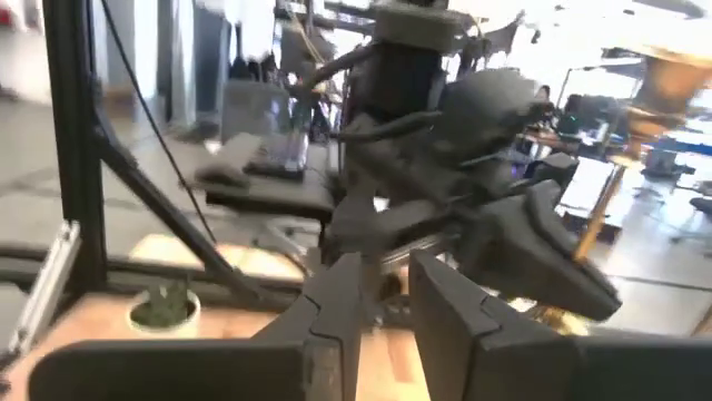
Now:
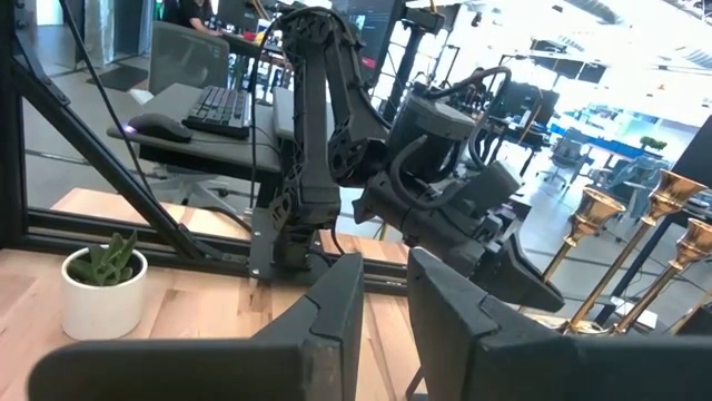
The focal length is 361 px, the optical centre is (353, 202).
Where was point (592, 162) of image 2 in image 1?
[693, 171]
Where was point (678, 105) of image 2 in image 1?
out of view
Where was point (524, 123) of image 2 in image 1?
[602, 137]
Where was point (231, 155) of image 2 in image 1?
[286, 196]
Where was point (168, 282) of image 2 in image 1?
[223, 322]
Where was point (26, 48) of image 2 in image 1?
[103, 120]
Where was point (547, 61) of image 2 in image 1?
[623, 68]
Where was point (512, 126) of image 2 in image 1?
[587, 141]
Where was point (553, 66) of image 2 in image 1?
[630, 72]
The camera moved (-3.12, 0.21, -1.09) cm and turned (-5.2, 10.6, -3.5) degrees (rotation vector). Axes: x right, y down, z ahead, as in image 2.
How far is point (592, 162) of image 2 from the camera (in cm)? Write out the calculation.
In image 1: (693, 171)
Lens distortion: small
Without the rotation = (693, 171) rotated by (5.2, -10.6, 3.5) degrees = (589, 161)
Shift in x = 589 - 592 = -3 px, too small to triangulate
Depth by eye ≈ 467.0 cm
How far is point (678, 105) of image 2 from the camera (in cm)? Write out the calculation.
In image 1: out of view, so can't triangulate
Depth by eye ≈ 418.1 cm
